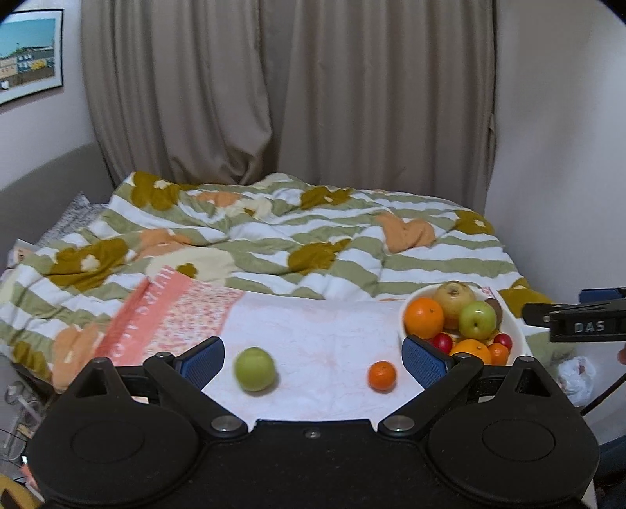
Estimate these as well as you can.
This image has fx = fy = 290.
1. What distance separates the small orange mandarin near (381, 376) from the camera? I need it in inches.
Estimated at 12.9 in.
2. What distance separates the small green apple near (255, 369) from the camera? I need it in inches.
Estimated at 12.7 in.
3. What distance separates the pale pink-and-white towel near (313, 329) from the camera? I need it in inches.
Estimated at 16.7 in.
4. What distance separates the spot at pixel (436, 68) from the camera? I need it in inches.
Estimated at 41.7 in.
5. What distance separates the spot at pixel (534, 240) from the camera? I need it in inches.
Estimated at 35.3 in.
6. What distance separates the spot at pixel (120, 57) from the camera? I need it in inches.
Estimated at 37.9 in.
